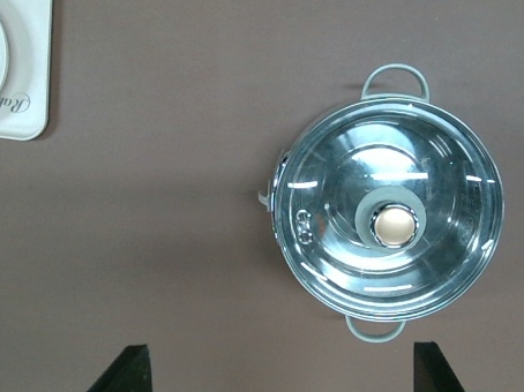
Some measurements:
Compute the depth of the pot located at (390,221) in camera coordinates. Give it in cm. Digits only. 42.3
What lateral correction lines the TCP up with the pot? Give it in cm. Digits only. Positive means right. 8.7
